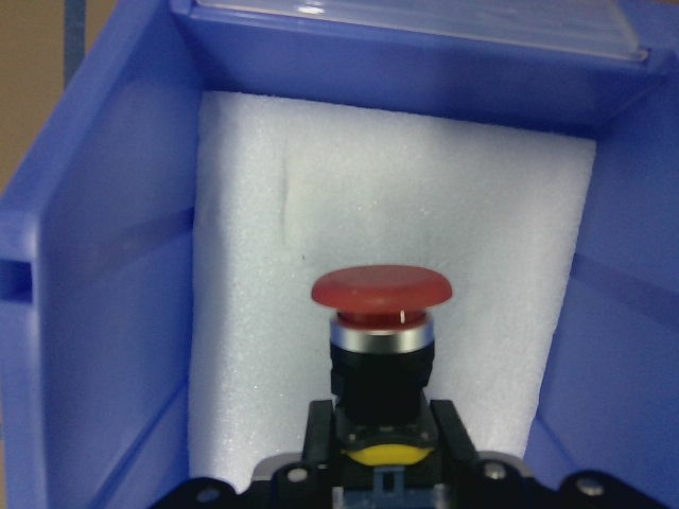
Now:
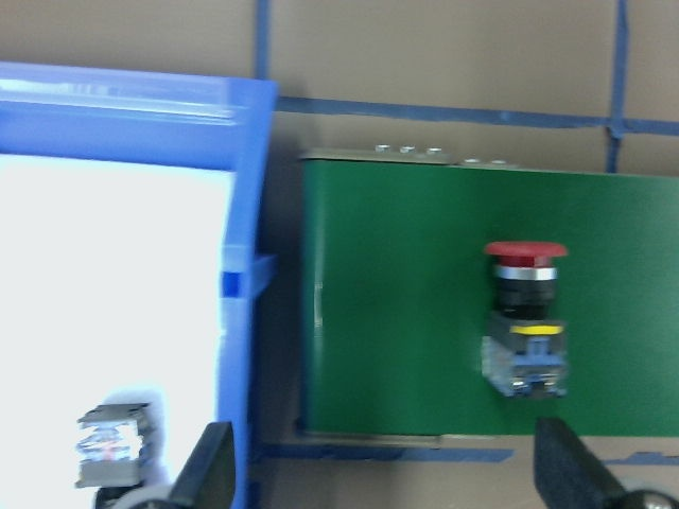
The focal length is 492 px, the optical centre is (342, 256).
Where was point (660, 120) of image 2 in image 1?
out of view
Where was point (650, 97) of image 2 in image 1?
out of view
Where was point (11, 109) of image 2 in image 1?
[229, 33]
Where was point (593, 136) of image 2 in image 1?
out of view
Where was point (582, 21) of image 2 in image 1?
out of view
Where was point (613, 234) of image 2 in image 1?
out of view
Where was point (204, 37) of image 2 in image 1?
out of view
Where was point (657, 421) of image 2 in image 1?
out of view
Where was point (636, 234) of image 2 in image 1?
out of view
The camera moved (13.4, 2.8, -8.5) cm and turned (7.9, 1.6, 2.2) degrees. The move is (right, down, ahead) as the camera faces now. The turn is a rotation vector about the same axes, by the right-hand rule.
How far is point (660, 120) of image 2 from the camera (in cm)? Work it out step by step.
Match in image 1: out of view, so can't triangulate
Depth by eye ≈ 34.9 cm
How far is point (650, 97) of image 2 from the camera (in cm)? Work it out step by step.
Match in image 1: out of view, so can't triangulate
Depth by eye ≈ 34.8 cm
